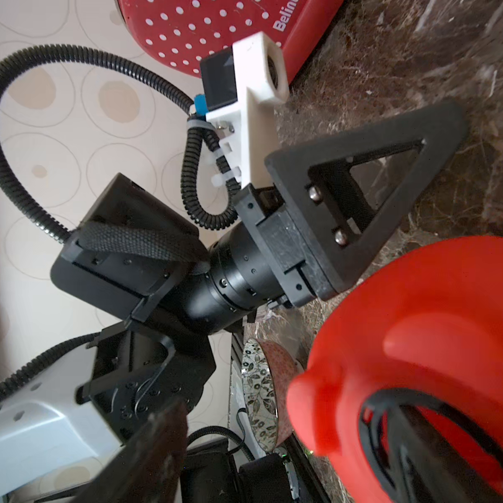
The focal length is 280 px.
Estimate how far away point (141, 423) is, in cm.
19.5
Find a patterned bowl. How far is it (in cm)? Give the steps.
Pixel: (272, 367)
Opposite edges: (260, 446), (274, 342)
Size in the image = sqrt((274 - 260)**2 + (446 - 342)**2) = 105 px
Real size ~ 12.1 cm
Depth = focal length * real size / size in the image = 280 * 12.1 / 105 = 32.3 cm
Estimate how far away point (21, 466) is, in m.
0.173
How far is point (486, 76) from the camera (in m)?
0.157
